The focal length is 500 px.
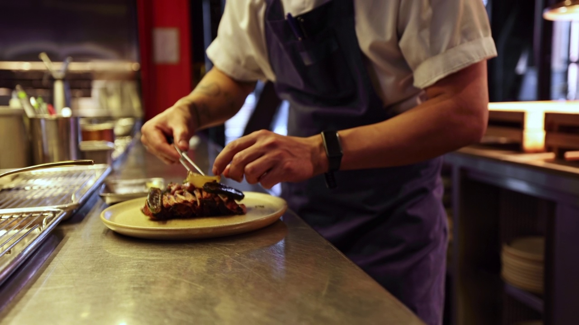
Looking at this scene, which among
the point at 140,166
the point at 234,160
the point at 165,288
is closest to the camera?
the point at 165,288

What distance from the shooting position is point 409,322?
515 mm

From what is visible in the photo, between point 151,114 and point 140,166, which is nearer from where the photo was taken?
point 140,166

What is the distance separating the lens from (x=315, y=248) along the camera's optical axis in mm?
778

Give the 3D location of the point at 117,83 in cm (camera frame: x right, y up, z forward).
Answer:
(-151, 70, 441)

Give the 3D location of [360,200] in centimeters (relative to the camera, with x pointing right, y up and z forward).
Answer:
(18, -10, 128)

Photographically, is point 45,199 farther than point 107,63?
No

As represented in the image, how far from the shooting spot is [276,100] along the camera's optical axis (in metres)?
3.40

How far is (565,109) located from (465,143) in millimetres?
1170

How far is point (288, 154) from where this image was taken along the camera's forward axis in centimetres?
96

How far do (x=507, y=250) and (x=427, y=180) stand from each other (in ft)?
3.52

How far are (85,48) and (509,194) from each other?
359cm

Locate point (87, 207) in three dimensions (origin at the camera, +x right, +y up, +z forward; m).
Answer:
(-0.45, -0.10, 1.12)

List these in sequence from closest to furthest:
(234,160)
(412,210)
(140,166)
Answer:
(234,160) → (412,210) → (140,166)

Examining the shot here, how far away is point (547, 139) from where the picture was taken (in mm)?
1995

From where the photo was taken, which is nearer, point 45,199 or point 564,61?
point 45,199

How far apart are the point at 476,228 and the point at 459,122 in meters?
1.54

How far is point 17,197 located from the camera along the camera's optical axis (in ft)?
3.53

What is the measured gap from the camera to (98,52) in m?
4.36

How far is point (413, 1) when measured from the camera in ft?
3.65

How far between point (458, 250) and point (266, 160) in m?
1.80

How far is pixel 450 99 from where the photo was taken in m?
1.10

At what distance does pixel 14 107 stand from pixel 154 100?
145 inches
